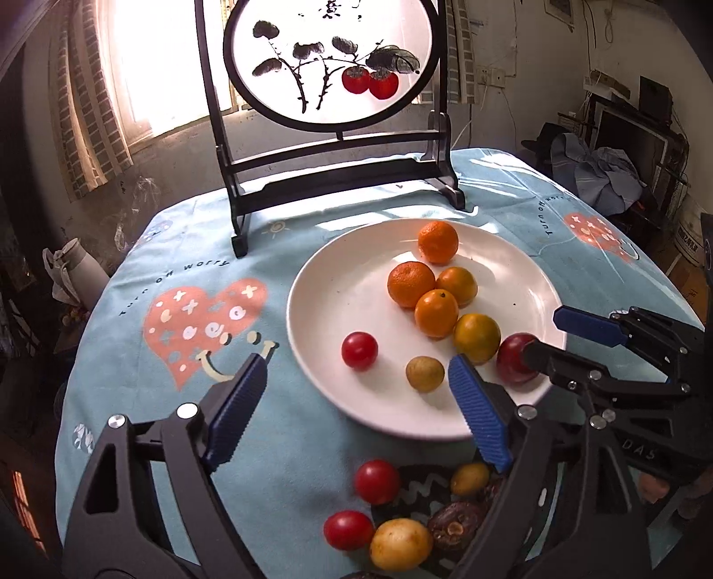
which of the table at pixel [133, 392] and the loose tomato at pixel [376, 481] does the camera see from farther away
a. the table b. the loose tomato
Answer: a.
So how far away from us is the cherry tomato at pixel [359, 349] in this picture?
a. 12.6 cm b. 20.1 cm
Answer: b.
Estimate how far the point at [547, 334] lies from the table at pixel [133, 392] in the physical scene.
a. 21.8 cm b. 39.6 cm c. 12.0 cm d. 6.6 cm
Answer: b.
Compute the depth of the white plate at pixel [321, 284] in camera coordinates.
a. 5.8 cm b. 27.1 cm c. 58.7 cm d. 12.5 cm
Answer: b.
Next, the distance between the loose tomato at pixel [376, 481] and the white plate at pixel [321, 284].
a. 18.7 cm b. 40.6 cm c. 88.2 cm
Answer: a.
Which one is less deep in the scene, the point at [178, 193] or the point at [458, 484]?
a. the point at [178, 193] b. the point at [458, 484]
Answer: b.
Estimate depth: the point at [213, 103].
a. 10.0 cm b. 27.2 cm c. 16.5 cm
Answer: b.
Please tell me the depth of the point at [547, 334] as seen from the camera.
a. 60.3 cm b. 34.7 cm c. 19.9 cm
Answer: c.
